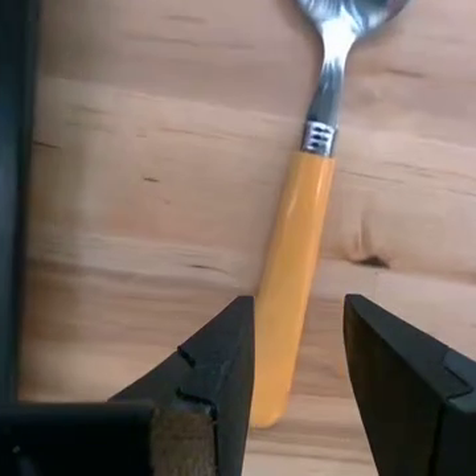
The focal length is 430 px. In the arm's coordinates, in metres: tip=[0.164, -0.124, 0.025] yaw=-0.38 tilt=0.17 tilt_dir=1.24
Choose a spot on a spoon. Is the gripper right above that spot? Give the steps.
Spoon: at (298, 250)
Spot straight below the gripper: (296, 275)
Error right in the image ≈ 0.001 m
Error up in the image ≈ 0.009 m
Image right, in the arm's axes = (cos(yaw), sin(yaw)) = (cos(-0.38), sin(-0.38)) = (0.929, -0.371)
Image up, in the arm's axes = (-sin(yaw), cos(yaw)) = (0.371, 0.929)
Move = error right × image right + error up × image up = 0.001 × (0.929, -0.371) + 0.009 × (0.371, 0.929) = (0.004, 0.008) m
Target = tip + move = (0.164, -0.124) + (0.004, 0.008) = (0.168, -0.116) m
Length of the move = √(0.004² + 0.008²) = 0.009 m
Lined up (within 0.02 m)? 0.009 < 0.02, so yes
